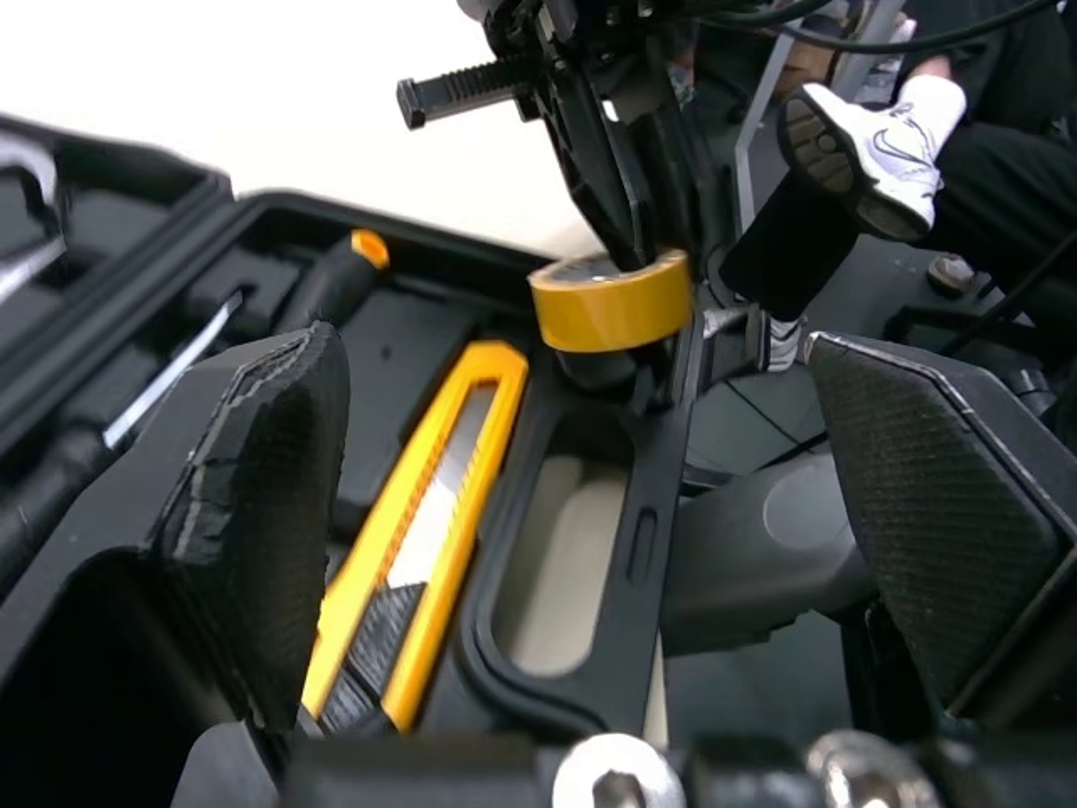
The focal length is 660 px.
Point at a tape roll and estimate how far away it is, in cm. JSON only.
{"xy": [596, 307], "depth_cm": 19.7}
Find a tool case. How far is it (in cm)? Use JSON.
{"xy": [162, 239], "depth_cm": 24.7}
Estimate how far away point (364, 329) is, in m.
0.252
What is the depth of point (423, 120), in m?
0.204
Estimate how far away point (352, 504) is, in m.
0.197
